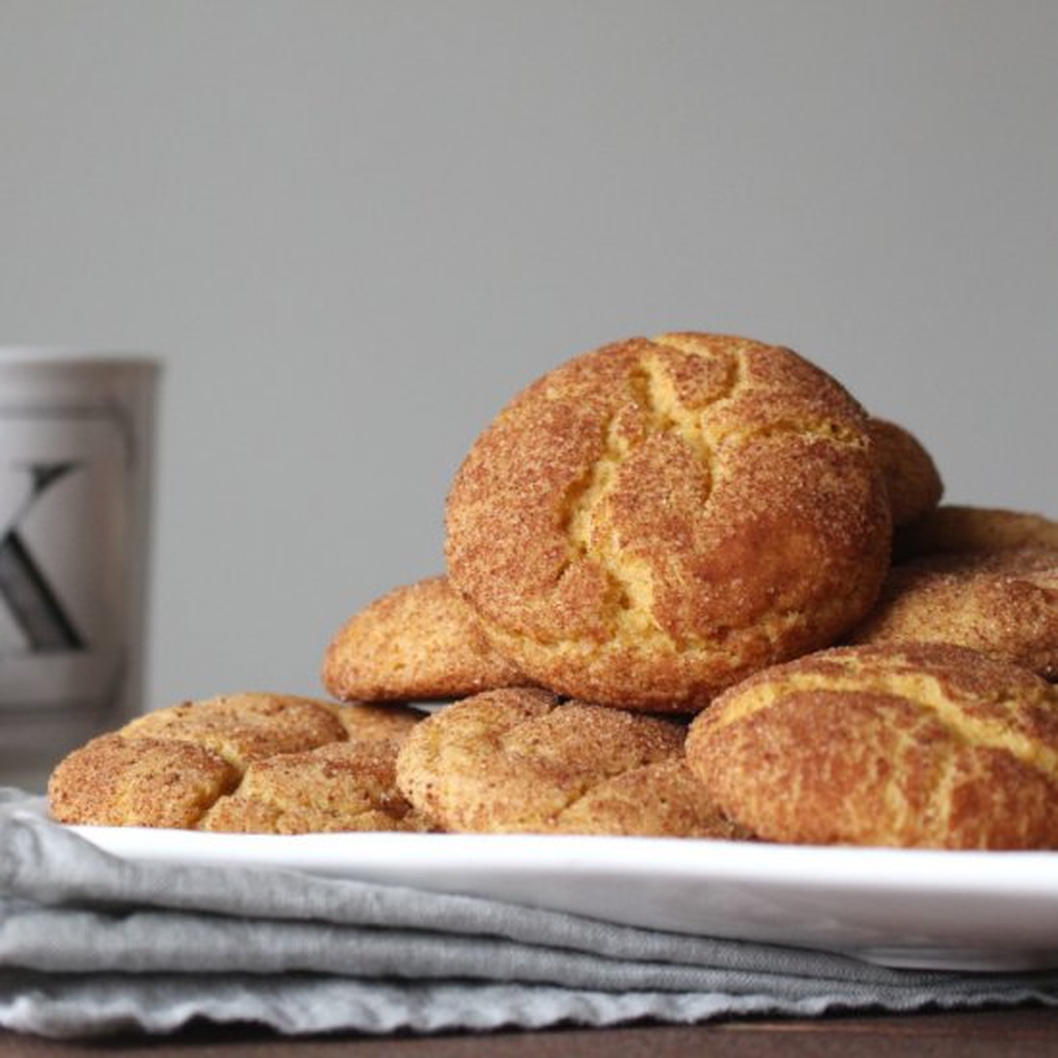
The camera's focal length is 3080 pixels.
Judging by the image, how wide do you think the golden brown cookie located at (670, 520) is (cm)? 7.3 cm
